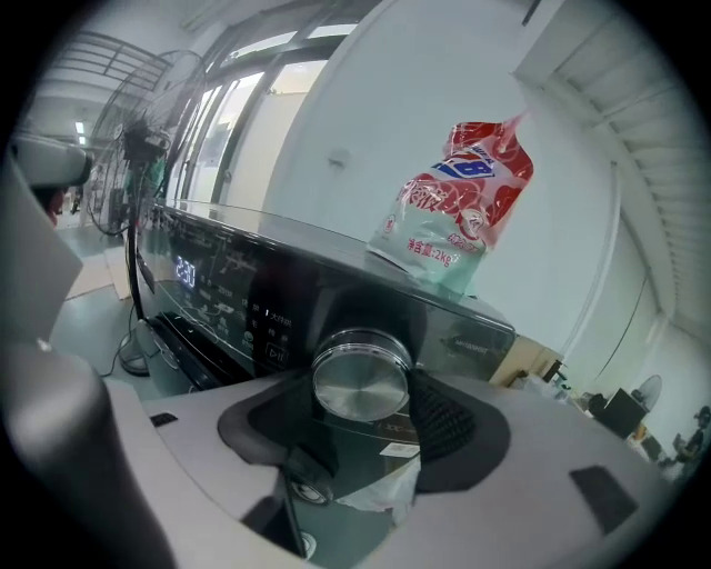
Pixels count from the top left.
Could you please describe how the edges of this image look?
Dark, with curved fisheye distortion

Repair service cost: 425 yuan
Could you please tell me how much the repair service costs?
425 yuan

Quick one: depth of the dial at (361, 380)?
8.8 centimeters.

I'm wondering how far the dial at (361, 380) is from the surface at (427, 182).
19.7 centimeters.

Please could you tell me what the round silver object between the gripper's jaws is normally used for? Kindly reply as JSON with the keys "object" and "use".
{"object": "knob", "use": "turning to select settings on an appliance"}

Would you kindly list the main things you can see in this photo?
I can see a black appliance with a round silver knob, a red and pale green plastic pouch, a large fan, windows, and the gripper's jaws.

